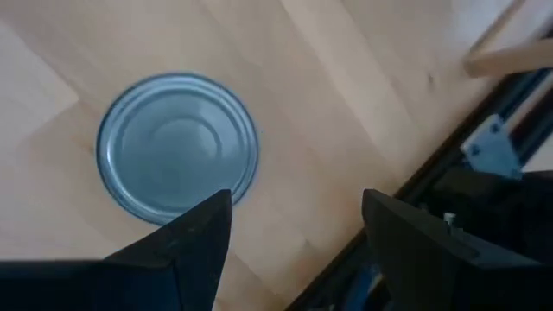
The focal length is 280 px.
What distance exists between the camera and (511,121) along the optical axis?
0.935 feet

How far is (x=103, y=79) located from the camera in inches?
6.95

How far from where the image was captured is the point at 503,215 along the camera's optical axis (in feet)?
0.620

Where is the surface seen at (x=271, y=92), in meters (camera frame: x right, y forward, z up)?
(-0.001, 0.212, 0.047)

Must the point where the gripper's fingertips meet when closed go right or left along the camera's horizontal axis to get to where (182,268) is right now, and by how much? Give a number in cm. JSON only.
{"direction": "left", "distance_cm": 3.0}

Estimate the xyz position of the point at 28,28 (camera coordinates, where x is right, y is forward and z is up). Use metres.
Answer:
(-0.143, 0.162, 0.074)

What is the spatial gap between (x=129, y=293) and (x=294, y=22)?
0.696 ft

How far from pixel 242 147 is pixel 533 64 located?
0.249 m

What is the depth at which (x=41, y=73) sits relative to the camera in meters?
0.166

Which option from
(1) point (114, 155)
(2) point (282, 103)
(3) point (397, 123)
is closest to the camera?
(1) point (114, 155)

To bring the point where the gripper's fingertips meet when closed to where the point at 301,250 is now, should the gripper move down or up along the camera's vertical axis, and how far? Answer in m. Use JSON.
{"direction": "down", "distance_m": 0.060}

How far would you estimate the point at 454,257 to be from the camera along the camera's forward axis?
6.3 centimetres

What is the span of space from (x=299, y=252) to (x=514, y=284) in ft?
0.626

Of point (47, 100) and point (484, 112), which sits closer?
point (47, 100)

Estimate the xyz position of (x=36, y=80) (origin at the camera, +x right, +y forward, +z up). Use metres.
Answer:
(-0.141, 0.166, 0.044)

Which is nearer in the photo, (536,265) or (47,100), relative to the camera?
(536,265)

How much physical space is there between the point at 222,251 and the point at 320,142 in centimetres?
15.5

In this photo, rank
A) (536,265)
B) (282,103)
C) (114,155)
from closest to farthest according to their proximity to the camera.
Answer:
(536,265) < (114,155) < (282,103)

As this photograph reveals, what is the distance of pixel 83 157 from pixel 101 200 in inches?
1.18

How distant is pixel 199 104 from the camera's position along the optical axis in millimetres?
170

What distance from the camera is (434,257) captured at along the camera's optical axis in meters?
0.071

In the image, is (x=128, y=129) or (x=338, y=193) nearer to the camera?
(x=128, y=129)

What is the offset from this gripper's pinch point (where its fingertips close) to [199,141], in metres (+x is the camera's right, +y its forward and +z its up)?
(-0.056, 0.061, 0.027)

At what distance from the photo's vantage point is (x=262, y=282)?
222mm

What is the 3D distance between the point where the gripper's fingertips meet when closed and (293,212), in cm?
12.0

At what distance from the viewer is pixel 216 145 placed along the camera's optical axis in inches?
6.82

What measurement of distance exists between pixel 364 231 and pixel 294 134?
105 millimetres
